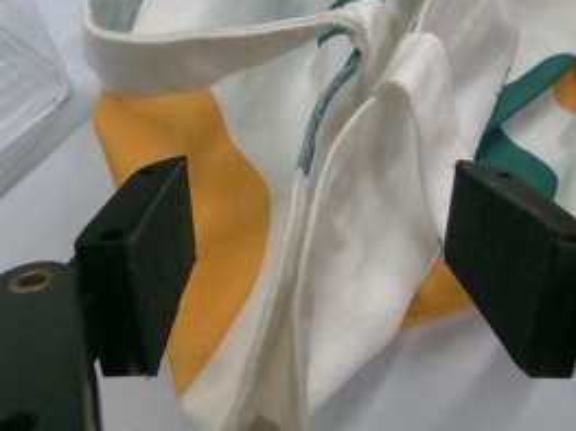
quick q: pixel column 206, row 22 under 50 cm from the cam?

yes

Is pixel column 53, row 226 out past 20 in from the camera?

no

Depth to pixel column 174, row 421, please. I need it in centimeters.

19.7 cm

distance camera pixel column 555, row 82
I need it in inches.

9.9 in

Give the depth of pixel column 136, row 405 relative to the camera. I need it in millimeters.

197 mm

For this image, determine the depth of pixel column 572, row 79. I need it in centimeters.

27.0 cm

